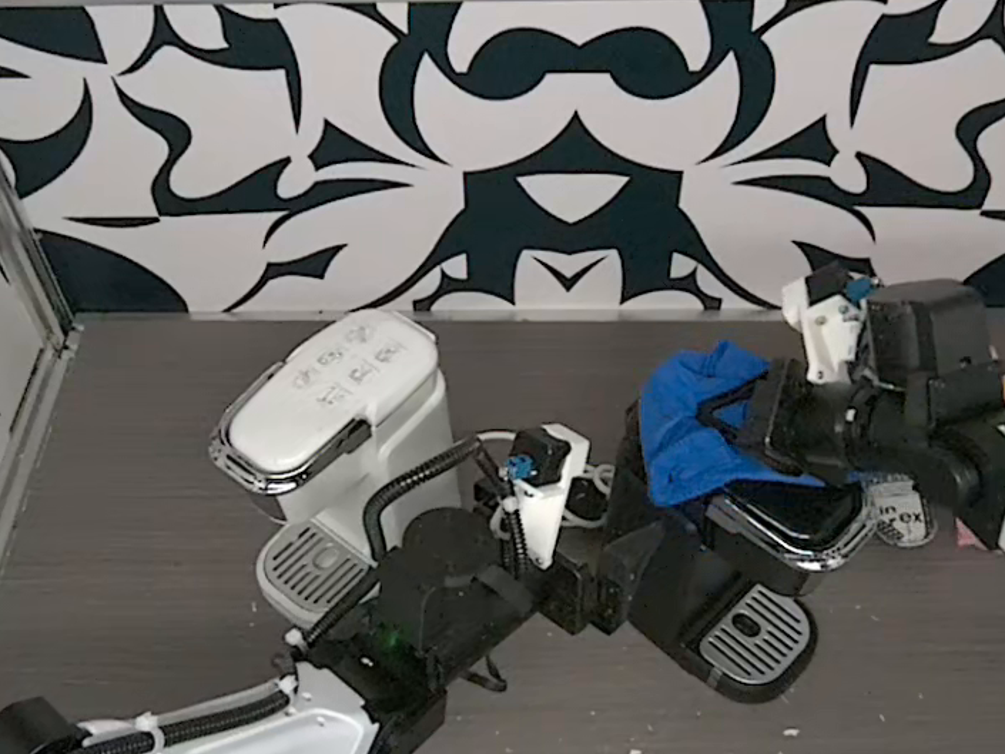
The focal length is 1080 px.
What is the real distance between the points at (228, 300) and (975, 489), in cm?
89.7
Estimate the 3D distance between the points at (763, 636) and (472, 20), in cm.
61.7
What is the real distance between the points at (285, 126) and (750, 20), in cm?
45.9
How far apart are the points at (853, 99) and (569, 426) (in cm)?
54.6
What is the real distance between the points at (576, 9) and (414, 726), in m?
0.663
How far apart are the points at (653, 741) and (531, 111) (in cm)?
60.5
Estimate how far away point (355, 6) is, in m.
0.969
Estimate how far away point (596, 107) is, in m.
1.059
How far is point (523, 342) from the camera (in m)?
1.245
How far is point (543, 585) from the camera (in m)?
0.732
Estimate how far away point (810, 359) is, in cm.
73.0
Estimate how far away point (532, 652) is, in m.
0.966
